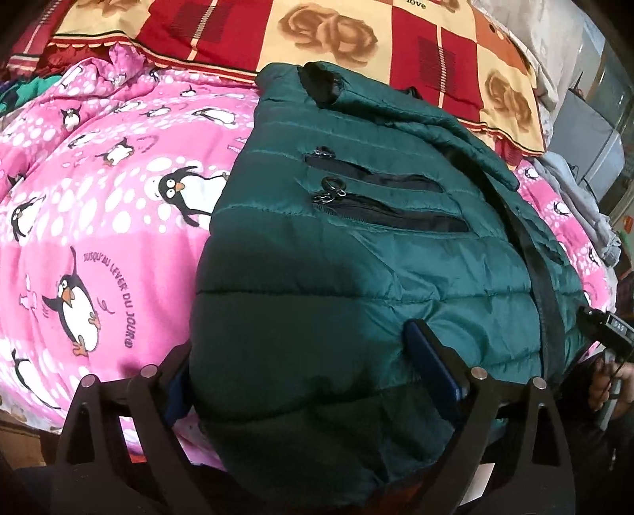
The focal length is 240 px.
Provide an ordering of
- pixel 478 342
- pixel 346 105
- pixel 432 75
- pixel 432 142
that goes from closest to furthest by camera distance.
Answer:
pixel 478 342, pixel 346 105, pixel 432 142, pixel 432 75

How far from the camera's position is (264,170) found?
12.6 cm

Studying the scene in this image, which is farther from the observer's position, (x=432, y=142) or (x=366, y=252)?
(x=432, y=142)

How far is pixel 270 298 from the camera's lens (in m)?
0.089

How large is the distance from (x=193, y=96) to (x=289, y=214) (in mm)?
369

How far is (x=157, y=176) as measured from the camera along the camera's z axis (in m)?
0.130

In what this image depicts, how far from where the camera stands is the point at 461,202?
6.30 inches

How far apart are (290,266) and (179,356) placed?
2.23 inches

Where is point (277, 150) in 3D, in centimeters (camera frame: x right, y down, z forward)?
(-2.3, -6.9, 14.2)

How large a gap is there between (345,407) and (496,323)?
10.0cm

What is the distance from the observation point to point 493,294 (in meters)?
0.119

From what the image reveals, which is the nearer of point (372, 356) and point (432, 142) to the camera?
point (372, 356)

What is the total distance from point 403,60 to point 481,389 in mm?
592

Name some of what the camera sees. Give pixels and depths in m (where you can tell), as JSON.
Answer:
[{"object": "pink penguin blanket", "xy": [98, 221]}, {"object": "dark green puffer jacket", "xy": [356, 257], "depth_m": 0.108}]

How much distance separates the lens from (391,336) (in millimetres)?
95

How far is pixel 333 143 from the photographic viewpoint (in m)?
0.169

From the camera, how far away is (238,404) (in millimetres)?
66

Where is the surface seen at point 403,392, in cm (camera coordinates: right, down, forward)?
(3.6, 5.3, 8.2)
